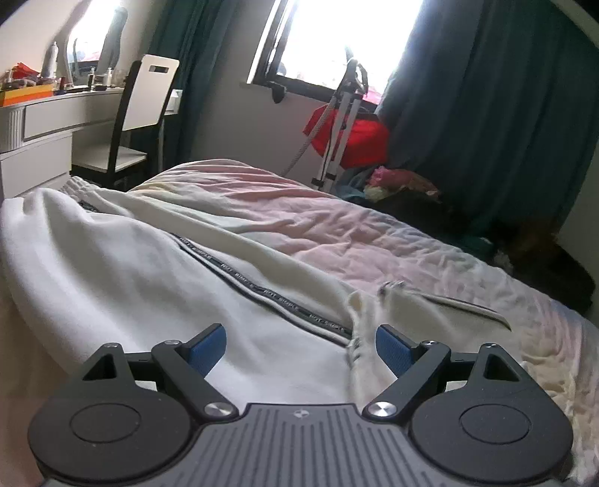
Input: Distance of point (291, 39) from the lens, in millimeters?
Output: It's 1405 millimeters away.
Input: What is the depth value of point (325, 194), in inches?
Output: It's 24.5 inches away.
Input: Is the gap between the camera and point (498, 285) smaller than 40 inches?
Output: Yes.
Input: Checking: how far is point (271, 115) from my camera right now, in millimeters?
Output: I'd say 1618 millimeters.
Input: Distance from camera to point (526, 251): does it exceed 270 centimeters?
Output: No.
